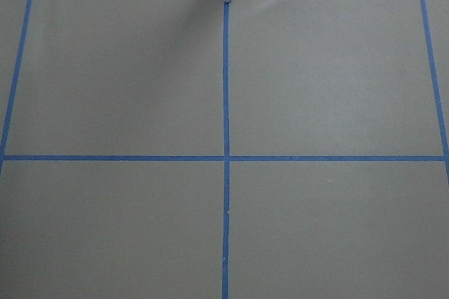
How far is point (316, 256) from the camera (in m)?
0.841
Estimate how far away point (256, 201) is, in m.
0.870
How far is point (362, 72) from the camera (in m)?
0.973
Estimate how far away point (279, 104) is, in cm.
94.2
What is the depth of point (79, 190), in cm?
87.9
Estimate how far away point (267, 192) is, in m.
0.880
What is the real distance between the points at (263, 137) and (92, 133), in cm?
31.4
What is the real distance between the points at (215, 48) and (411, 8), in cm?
41.3
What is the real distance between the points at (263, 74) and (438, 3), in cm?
40.1
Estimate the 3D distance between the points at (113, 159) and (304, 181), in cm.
34.4
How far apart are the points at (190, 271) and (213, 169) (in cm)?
19.2
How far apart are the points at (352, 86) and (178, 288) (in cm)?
50.7
